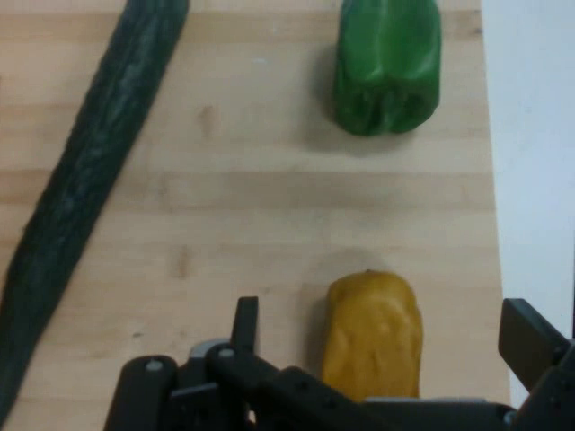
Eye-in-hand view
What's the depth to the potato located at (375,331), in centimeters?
27.3 cm

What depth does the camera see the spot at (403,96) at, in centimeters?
31.3 cm

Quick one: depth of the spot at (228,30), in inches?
14.8 in

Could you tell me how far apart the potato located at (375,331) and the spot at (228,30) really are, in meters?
0.228 m

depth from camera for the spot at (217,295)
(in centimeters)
33.3 cm

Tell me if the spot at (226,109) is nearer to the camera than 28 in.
yes

